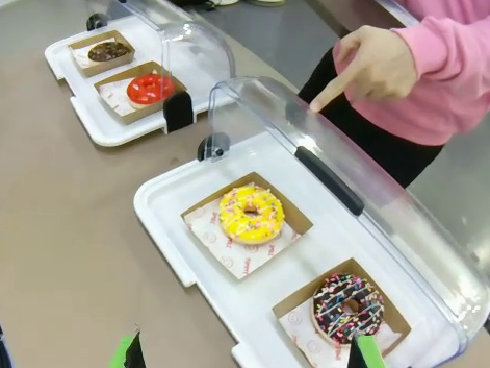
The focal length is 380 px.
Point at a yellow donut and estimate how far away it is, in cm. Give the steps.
Location: (251, 213)
Opposite edges: (220, 214), (283, 214)
Apparent size = 283 - 220 = 63 px
True size ≈ 9.0 cm
Depth = focal length * true size / apparent size = 380 * 9.0 / 63 = 54.3 cm
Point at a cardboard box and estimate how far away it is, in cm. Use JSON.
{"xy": [96, 67], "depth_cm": 71.5}
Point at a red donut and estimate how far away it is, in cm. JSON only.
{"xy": [151, 88], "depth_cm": 66.7}
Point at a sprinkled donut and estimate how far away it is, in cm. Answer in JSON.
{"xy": [347, 307], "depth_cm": 45.8}
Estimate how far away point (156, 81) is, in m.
0.675
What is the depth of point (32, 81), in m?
0.723
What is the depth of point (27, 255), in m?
0.499
